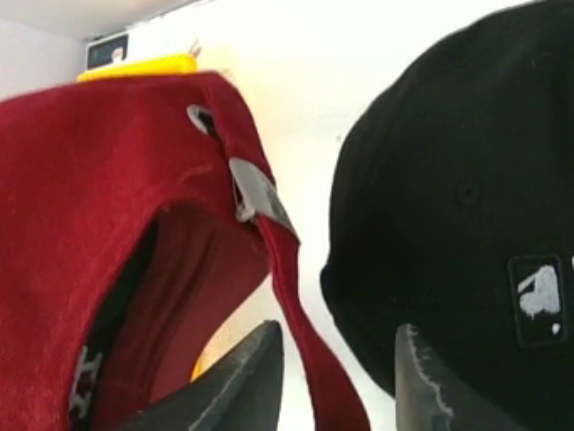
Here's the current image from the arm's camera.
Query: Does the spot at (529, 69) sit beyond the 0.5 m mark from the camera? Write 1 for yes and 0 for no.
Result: 0
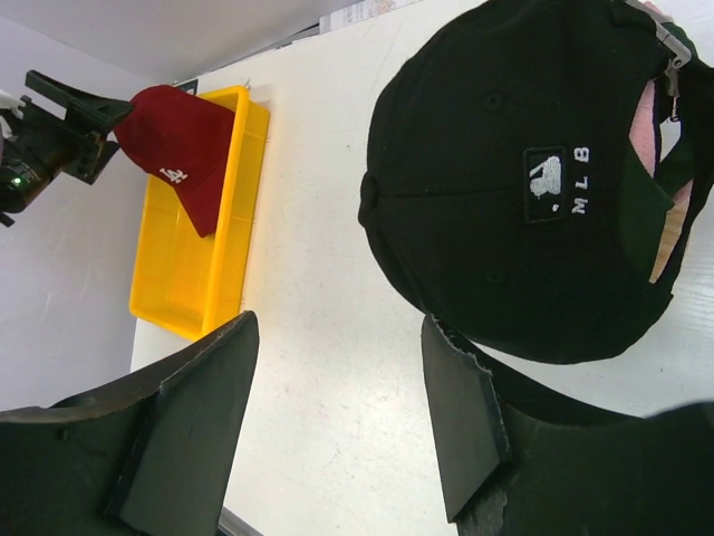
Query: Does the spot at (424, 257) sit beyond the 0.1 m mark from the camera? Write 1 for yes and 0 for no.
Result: 1
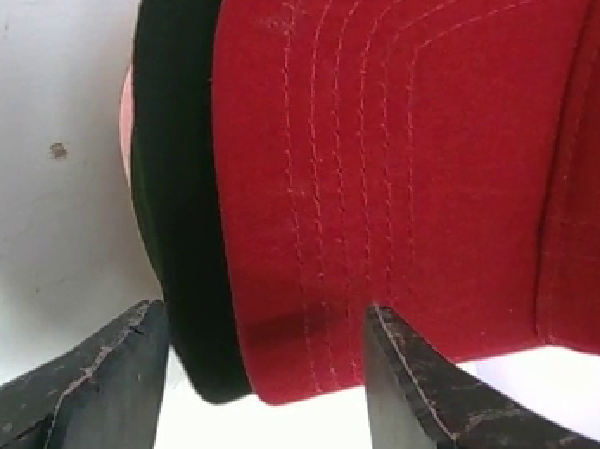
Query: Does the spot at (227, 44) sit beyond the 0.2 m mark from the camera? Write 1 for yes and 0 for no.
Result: 0
